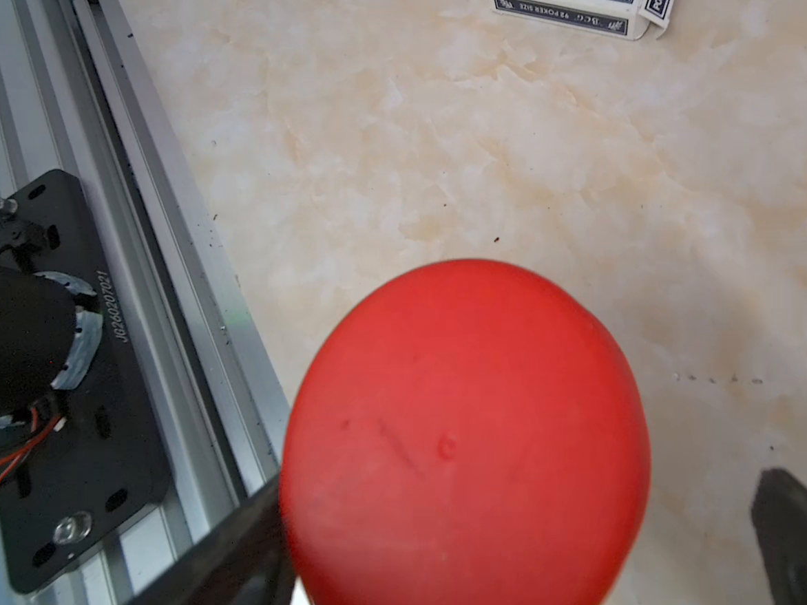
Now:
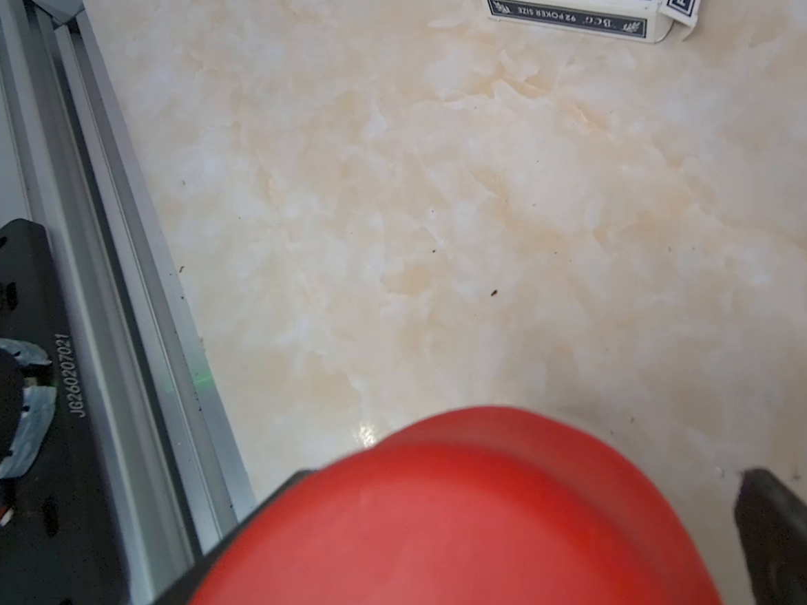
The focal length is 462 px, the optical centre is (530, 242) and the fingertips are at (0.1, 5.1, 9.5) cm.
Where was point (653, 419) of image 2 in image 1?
[626, 338]
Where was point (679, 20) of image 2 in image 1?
[655, 22]
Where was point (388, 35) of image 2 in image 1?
[403, 21]
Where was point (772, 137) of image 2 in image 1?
[725, 120]
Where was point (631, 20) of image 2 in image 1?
[615, 19]
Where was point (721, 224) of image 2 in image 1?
[683, 188]
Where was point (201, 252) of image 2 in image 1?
[234, 203]
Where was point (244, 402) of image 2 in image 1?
[277, 328]
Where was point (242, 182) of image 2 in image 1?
[271, 143]
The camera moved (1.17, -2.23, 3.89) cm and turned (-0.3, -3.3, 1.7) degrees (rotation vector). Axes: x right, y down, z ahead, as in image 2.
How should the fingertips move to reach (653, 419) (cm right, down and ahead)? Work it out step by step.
Same point in image 1: (626, 338)
Lens distortion: small
Without the rotation = (626, 338) rotated by (0.3, 3.3, -1.7) degrees = (657, 333)
Disparity in y = 333 − 419 = -86 px
Pixels from centre = 333 − 242 = 91 px
Depth = (focal length × move down − pixels from centre × move ahead) ÷ disparity = (462 × (-2.23) − 91 × 3.89) ÷ (-86) = (-1030.26 − 353.99) ÷ (-86) = -1384.25 ÷ (-86) = 16.1 cm
Right of the camera ≈ 4.3 cm
Down from the camera ≈ 5.7 cm
From the fingertips = (right, down, depth) − fingertips = (4.3, 5.7, 16.1) − (0.1, 5.1, 9.5) = (4.2, 0.6, 6.6) cm
Between the fingers? no
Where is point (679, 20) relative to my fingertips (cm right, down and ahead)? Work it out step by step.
Same point in image 1: (655, 22)
Lens distortion: small, but non-square pixels can throw off triangulation
Estimated depth ≈ 20.6 cm
Right of the camera ≈ 6.7 cm
Down from the camera ≈ -9.2 cm
From the fingertips = (right, down, depth) − fingertips = (6.7, -9.2, 20.6) − (0.1, 5.1, 9.5) = (6.6, -14.3, 11.1) cm
Between the fingers? no
